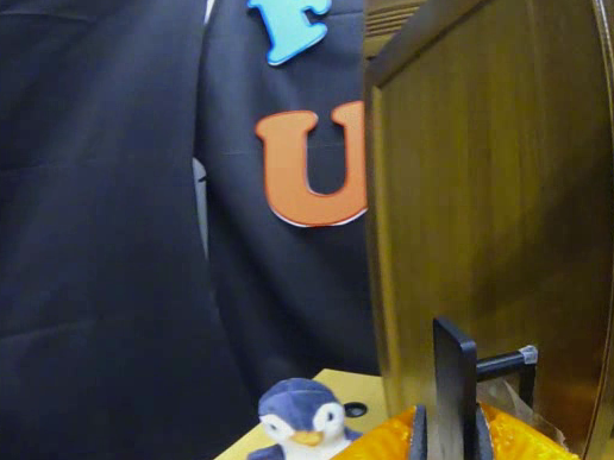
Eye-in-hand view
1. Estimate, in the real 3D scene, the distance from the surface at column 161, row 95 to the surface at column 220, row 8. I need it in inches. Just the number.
13.9
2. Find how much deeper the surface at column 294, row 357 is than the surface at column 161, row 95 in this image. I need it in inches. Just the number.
7.2
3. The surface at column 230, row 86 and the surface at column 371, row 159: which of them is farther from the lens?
surface at column 230, row 86
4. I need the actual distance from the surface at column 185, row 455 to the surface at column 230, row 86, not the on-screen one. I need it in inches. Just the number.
39.6
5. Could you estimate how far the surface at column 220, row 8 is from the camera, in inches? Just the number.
34.6
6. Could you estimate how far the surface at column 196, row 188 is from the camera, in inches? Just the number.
35.5
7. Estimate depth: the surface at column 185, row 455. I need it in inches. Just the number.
30.3
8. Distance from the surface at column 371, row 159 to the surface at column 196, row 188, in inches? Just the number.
26.0
